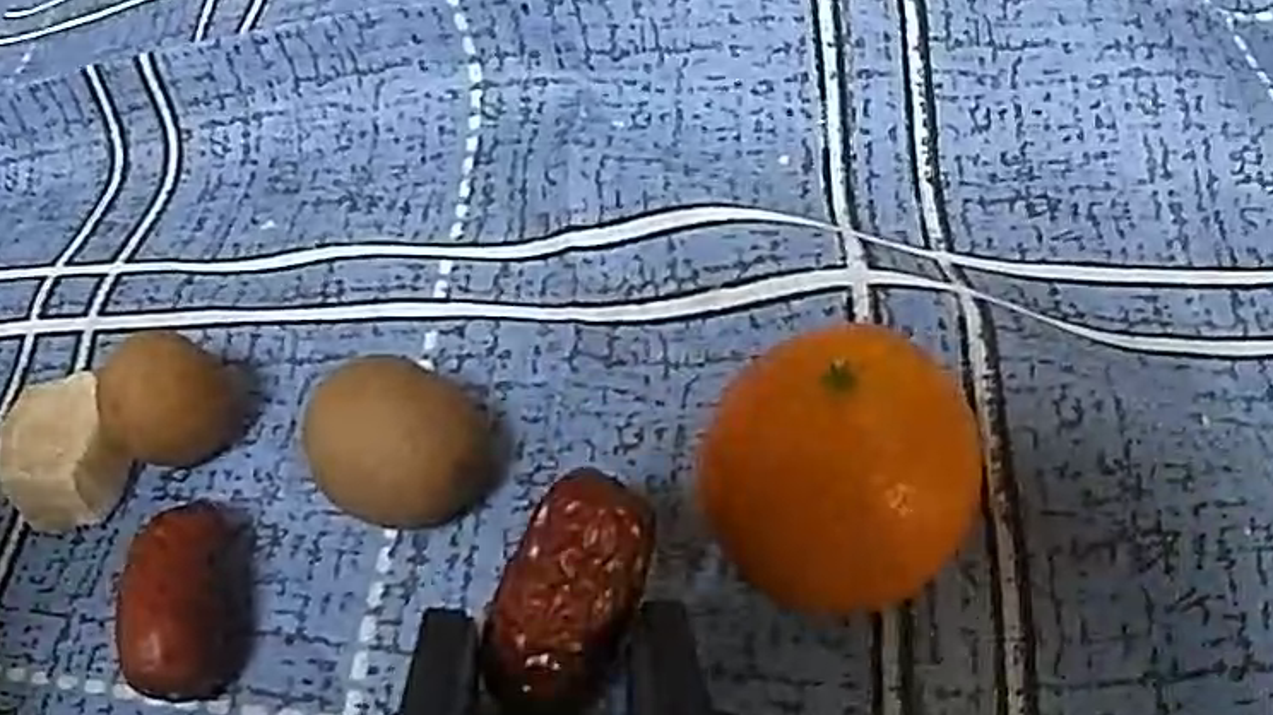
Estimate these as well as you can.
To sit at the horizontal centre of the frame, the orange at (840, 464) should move left.
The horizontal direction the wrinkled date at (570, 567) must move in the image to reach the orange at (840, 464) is right.
